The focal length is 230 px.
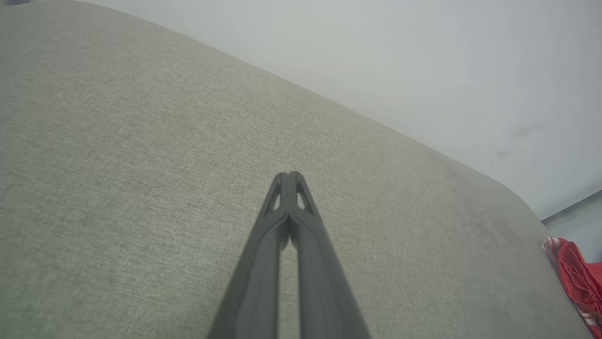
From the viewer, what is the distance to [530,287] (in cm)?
30.3

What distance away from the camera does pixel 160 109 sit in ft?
0.78

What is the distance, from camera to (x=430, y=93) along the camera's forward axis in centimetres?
61.6

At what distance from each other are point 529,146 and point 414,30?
56.8 cm

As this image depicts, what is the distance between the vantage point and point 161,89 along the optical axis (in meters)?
0.26

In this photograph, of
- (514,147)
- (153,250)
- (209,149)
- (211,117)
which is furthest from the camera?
(514,147)

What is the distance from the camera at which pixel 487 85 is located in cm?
59.3

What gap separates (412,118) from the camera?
0.67 metres

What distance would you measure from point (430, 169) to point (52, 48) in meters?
0.56

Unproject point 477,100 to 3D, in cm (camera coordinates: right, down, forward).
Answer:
(49.1, -17.2, 62.1)

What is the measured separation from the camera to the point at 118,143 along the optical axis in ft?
0.63

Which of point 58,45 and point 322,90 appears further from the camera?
point 322,90

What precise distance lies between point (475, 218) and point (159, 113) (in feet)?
1.51

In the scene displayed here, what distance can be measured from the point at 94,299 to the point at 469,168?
0.65 m

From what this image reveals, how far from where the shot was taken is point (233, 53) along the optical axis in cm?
57.6

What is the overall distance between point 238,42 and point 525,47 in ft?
2.28

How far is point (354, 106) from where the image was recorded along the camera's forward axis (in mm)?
653

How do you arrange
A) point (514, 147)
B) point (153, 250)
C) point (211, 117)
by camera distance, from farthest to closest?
1. point (514, 147)
2. point (211, 117)
3. point (153, 250)

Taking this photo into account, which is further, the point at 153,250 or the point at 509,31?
the point at 509,31

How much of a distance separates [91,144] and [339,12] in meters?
0.53

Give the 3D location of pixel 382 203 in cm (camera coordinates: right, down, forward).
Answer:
(10.1, 5.0, 28.1)

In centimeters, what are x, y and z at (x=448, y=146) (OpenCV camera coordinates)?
(47.4, -5.1, 72.5)

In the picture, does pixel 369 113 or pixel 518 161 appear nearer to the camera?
pixel 369 113
